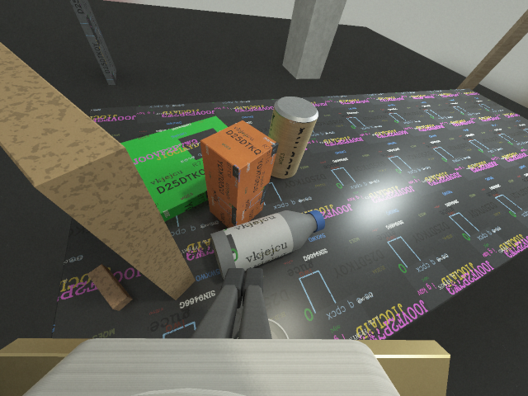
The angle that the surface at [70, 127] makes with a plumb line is 90°.
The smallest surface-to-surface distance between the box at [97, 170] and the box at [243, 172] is 7.6 centimetres.
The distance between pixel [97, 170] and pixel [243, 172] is 12.1 centimetres.
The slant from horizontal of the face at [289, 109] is 0°.
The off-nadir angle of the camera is 38°.
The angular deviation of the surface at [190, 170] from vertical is 90°.
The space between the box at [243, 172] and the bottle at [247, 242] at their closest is 0.4 centimetres.
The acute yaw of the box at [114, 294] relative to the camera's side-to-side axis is 39°.
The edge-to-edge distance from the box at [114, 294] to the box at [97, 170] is 2.7 centimetres.
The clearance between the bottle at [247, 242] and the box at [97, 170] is 3.0 centimetres.
